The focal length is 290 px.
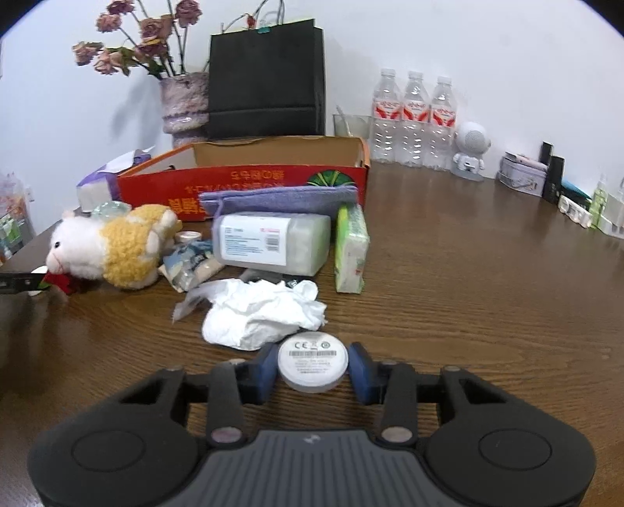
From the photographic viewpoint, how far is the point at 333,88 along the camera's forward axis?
22.28 inches

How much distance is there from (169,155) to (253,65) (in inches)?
10.67

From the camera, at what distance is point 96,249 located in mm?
180

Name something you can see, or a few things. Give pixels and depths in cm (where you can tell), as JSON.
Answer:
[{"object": "green tissue pack", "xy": [351, 249], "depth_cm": 19.7}, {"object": "barcode label", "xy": [312, 360], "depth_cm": 14.4}, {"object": "purple pouch", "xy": [280, 197], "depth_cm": 22.9}, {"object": "labelled clear bottle", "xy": [273, 241]}, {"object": "plush sheep", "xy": [113, 245], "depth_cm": 18.8}]

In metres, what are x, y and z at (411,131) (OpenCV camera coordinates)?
(0.214, -0.326, 0.545)

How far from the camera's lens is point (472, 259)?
26.4 centimetres

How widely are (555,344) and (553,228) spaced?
0.315 meters

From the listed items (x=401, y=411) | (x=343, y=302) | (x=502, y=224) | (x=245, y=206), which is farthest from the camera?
(x=502, y=224)

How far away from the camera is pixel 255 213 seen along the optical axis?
230mm

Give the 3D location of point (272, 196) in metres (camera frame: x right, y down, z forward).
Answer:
(-0.033, -0.070, 0.229)

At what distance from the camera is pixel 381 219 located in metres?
0.337

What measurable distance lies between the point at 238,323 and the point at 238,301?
1.4cm

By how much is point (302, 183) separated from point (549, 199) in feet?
1.947

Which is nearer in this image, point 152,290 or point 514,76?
point 152,290

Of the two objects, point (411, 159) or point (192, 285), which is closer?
point (192, 285)

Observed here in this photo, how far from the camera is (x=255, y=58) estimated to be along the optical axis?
0.466 meters

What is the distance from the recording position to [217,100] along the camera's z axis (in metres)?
0.526

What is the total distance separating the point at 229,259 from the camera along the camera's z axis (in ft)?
0.721
